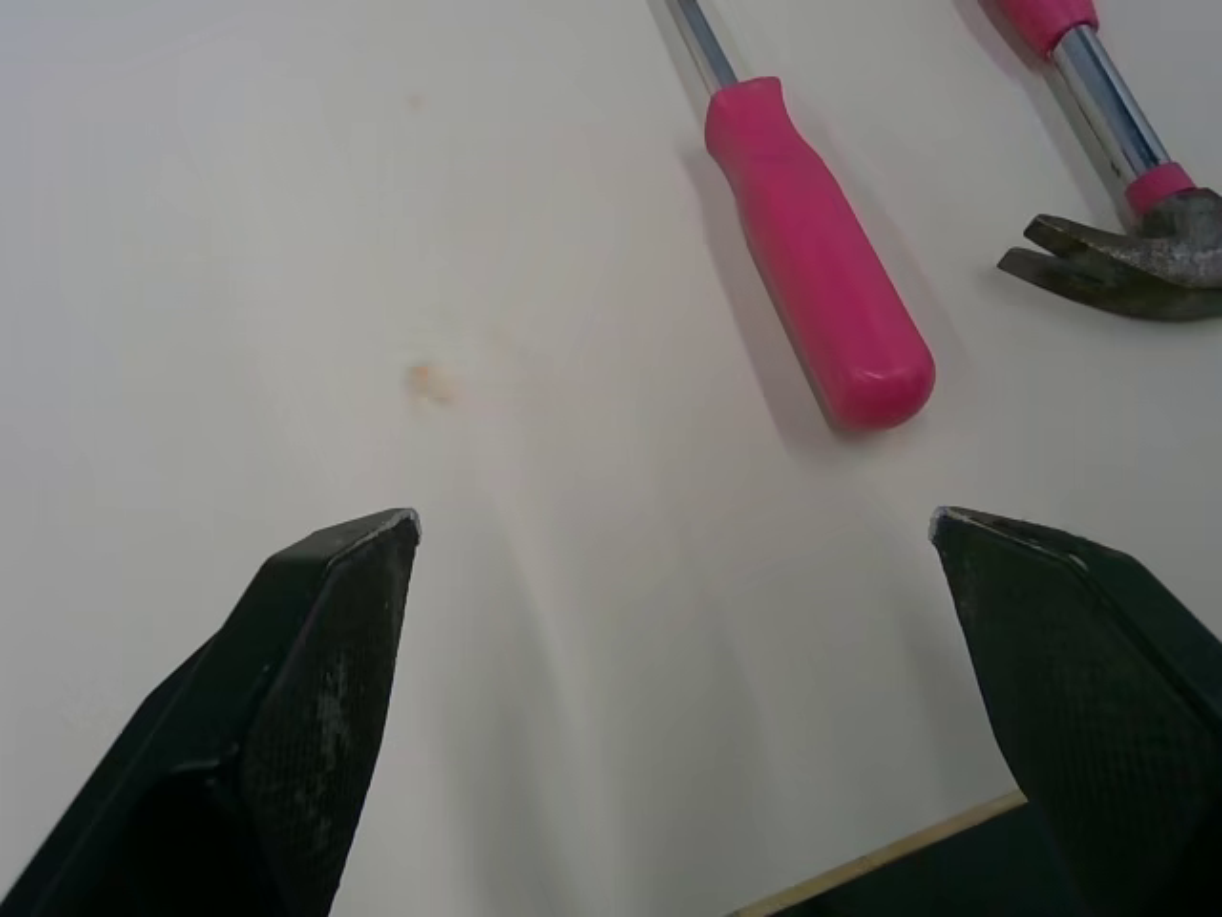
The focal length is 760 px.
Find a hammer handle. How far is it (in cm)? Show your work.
Position in the image: (863, 352)
Edge pixels: (764, 278), (862, 231)
Apparent span = sqrt((862 - 764)^2 + (278 - 231)^2) = 109 px
Real span: about 2.2 cm
Distance = focal length * real span / apparent span = 760 * 2.2 / 109 = 15.3 cm
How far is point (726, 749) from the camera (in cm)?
14.1
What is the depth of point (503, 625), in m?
0.150
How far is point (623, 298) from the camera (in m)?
0.173
